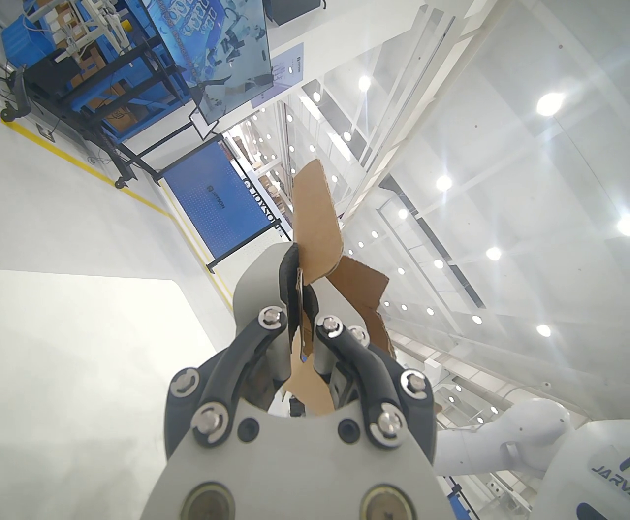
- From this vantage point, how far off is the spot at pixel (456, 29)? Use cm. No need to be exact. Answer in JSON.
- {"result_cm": 210}
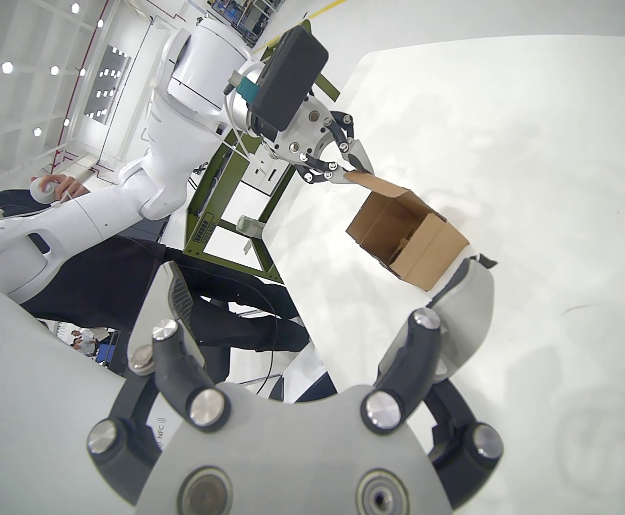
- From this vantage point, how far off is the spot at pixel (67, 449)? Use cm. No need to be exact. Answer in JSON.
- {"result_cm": 21}
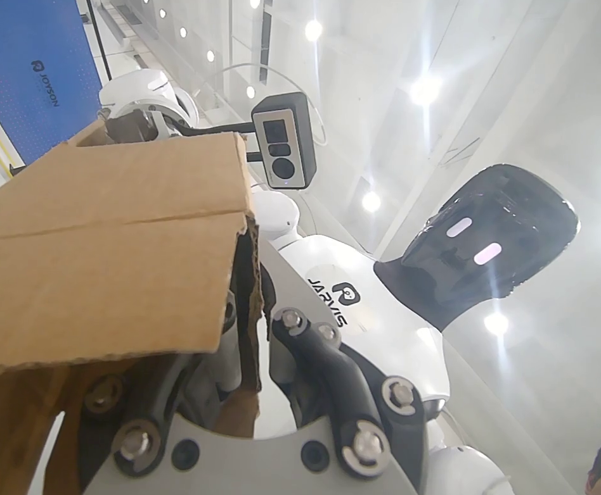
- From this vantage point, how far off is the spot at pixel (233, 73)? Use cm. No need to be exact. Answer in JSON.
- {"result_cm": 579}
